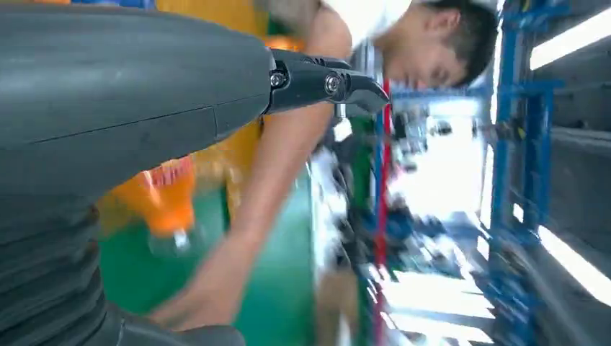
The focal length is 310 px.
Of the surface at (265, 259) and the surface at (196, 228), the one in front from the camera's view is the surface at (196, 228).
distance from the surface at (265, 259) to the surface at (196, 228) is roughly 9.8 inches
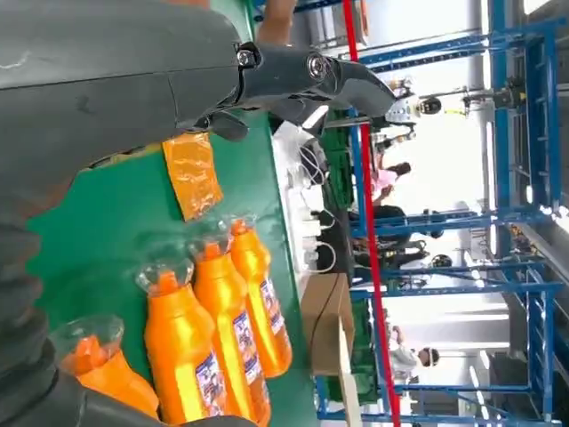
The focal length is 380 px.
Of the surface at (266, 125) and the surface at (204, 140), the one in front from the camera's view is the surface at (204, 140).
distance from the surface at (76, 338) to the surface at (52, 303) is roughly 1.4 inches
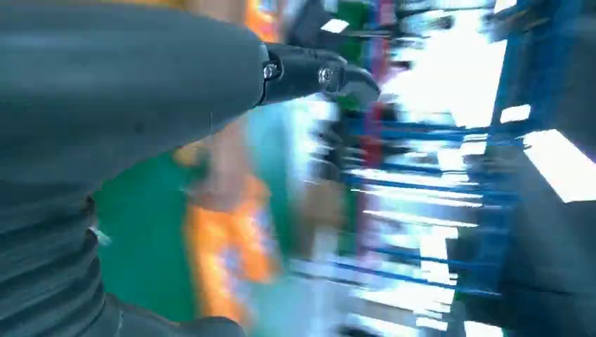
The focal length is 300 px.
Of the surface at (179, 316) and the surface at (133, 174), the one in front from the camera's view is the surface at (133, 174).
distance from the surface at (133, 174) to the surface at (179, 316) is roughly 9.4 inches
